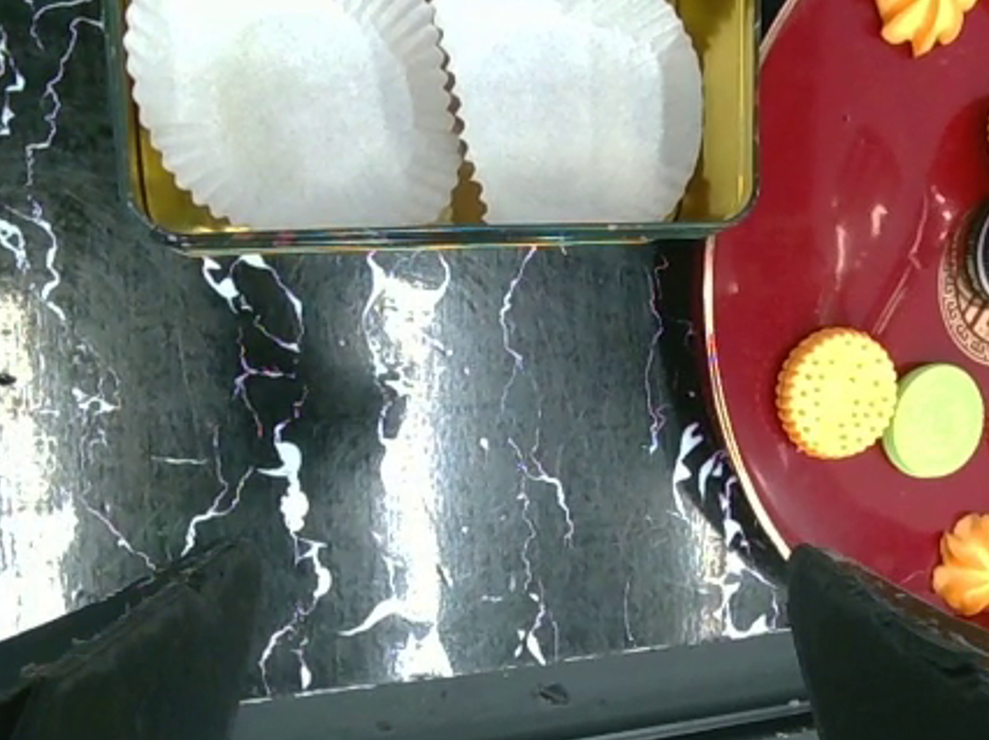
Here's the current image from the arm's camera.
**Starting from the middle of the photo, should the arm slide right or left to avoid the red plate located at x=878, y=168?**
Left.

**Because of the paper cup located at x=282, y=42, which side of the frame is the risky lane, right or left?**
Left.

